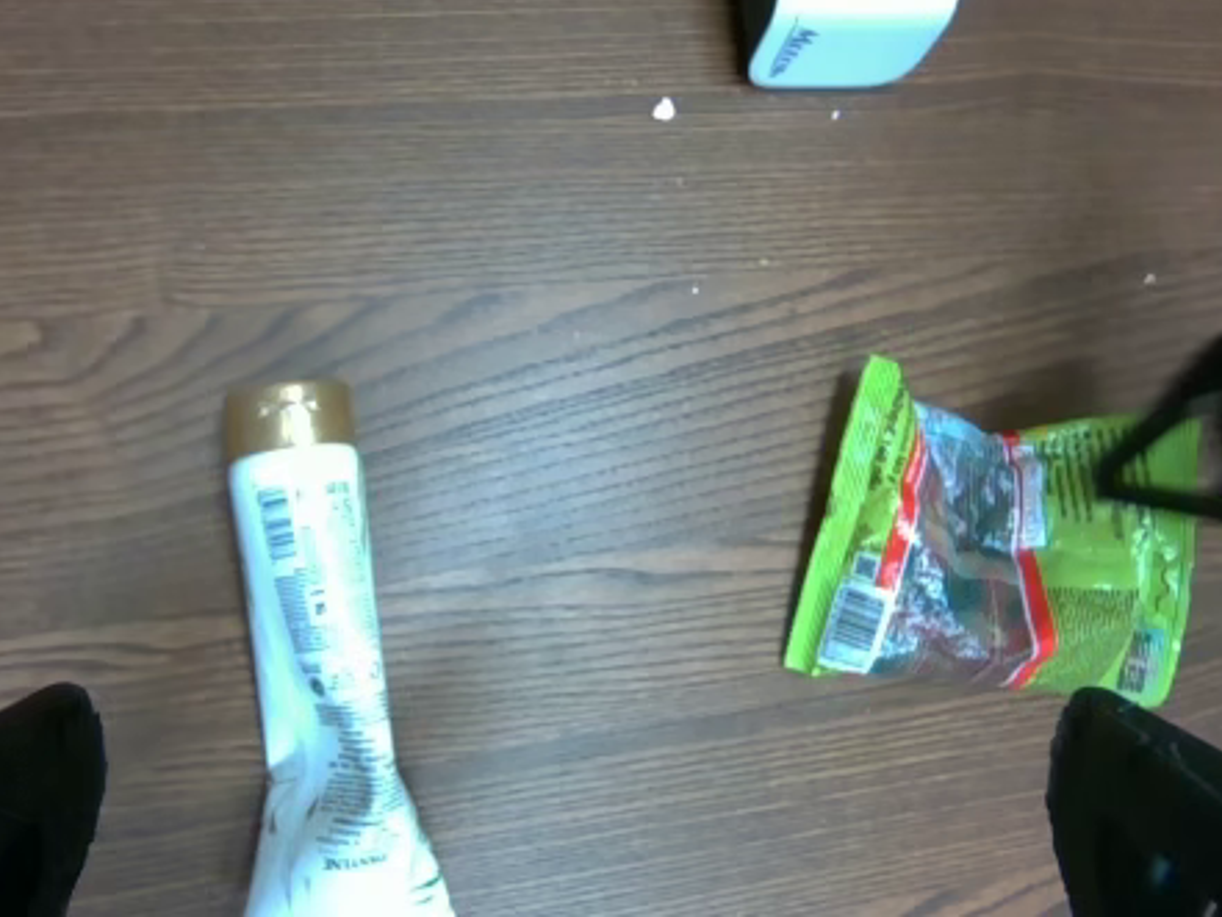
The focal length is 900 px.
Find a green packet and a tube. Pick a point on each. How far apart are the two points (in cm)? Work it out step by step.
Green packet: pixel (993, 580), depth ≈ 39.5 cm
Tube: pixel (347, 860), depth ≈ 30.4 cm
Gap in the image plane ≈ 27.5 cm
Depth gap = 39.5 - 30.4 = 9.1 cm
Straight-line distance = √(gap in the image plane² + depth gap²) = √(27.5² + 9.1²) = 29.0 cm
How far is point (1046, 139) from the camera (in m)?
0.470
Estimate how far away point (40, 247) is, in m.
0.362
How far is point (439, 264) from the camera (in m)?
0.393
